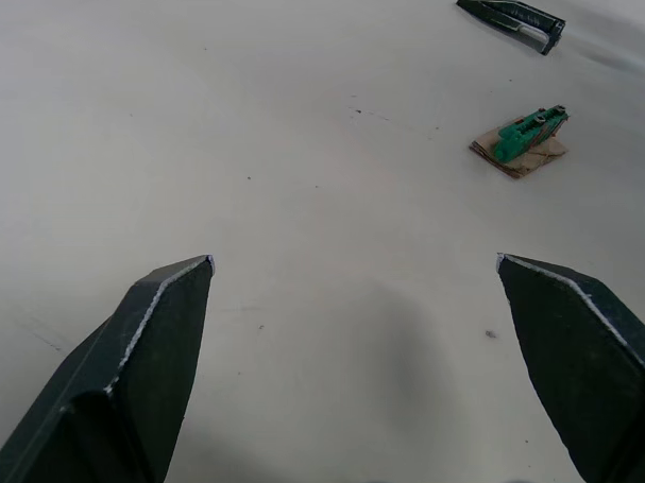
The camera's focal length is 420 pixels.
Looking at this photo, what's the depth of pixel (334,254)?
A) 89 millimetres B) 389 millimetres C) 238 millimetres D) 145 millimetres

D) 145 millimetres

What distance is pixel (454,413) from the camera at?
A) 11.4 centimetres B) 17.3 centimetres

A) 11.4 centimetres

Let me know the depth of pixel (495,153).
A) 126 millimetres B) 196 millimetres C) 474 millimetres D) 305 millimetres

B) 196 millimetres

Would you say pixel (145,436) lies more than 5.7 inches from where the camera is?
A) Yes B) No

B) No

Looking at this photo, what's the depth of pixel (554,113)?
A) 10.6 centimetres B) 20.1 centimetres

B) 20.1 centimetres

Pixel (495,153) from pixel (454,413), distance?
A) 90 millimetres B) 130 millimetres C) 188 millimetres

B) 130 millimetres

